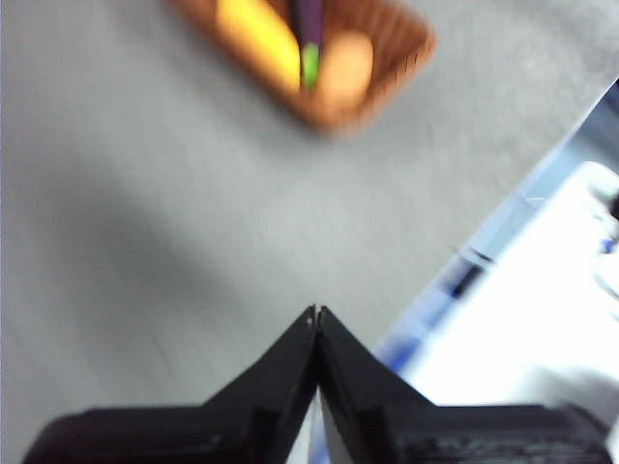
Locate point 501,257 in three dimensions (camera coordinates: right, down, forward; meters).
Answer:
(0.210, 0.029, 0.502)

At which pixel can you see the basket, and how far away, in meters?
[386,77], 0.556 meters

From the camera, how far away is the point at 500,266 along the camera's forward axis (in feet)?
1.636

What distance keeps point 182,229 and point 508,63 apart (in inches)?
19.91

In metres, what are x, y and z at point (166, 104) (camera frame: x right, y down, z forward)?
(-0.179, -0.153, 0.527)

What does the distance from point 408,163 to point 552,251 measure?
0.194 metres

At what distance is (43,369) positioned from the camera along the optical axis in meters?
0.388

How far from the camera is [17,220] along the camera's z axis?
0.444 metres

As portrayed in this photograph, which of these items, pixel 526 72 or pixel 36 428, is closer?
pixel 36 428

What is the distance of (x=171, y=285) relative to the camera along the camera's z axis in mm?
433

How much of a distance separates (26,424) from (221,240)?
230 mm

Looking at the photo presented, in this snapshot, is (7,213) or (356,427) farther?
(7,213)

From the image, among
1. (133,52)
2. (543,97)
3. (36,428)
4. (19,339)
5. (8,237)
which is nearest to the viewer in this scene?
(36,428)

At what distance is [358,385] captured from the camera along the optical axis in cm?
8.5

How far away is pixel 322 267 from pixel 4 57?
466 millimetres

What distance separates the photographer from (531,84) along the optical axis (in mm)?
616

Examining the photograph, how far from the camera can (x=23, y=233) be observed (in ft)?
1.441

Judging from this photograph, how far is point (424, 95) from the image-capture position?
1.907 ft
